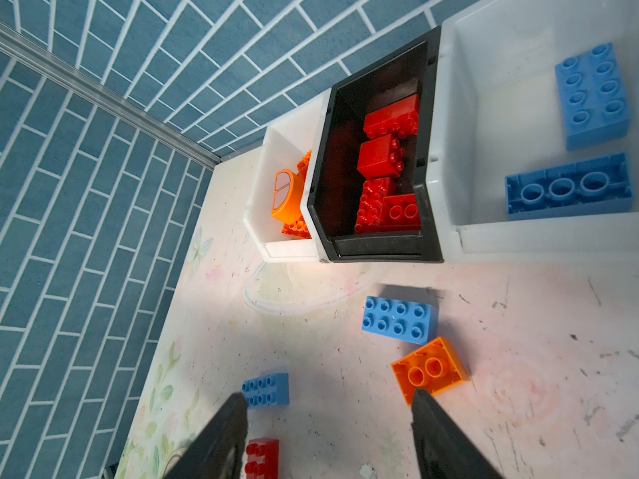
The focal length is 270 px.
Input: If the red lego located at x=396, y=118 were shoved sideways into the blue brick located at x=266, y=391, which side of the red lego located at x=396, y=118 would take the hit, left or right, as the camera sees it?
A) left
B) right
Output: A) left
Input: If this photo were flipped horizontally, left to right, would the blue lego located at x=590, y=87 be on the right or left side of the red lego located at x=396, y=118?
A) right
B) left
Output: B) left
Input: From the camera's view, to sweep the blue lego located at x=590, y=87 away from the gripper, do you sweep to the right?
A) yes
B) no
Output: A) yes
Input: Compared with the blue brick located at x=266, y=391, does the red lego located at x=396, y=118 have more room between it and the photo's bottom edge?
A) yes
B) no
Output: A) yes
